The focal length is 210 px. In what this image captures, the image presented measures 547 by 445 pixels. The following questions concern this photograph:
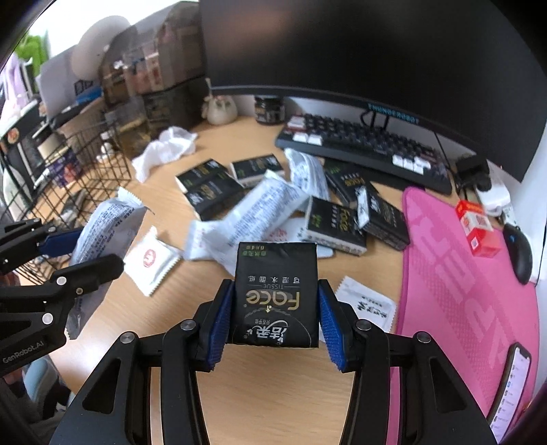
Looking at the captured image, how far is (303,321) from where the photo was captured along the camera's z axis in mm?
101

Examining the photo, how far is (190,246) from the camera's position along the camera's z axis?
21.0 cm

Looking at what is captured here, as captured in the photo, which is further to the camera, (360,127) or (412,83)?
(360,127)

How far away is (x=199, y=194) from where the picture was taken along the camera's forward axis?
241 mm

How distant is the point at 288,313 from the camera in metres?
0.103

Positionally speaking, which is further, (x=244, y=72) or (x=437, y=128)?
(x=244, y=72)

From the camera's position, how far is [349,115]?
37.0 cm

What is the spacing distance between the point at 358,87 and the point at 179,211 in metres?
0.282

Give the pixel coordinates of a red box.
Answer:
[477,226]

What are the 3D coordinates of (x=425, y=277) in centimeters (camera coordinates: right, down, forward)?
(16.3, 5.1, 17.8)

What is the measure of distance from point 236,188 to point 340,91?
187 mm

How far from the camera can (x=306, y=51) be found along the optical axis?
0.633 ft

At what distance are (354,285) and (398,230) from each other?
74mm

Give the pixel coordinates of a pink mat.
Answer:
(462, 274)

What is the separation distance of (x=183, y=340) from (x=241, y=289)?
49mm

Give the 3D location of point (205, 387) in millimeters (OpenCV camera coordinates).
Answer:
(-54, 127, 131)

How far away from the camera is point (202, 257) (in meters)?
0.203

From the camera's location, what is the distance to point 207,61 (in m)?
0.236
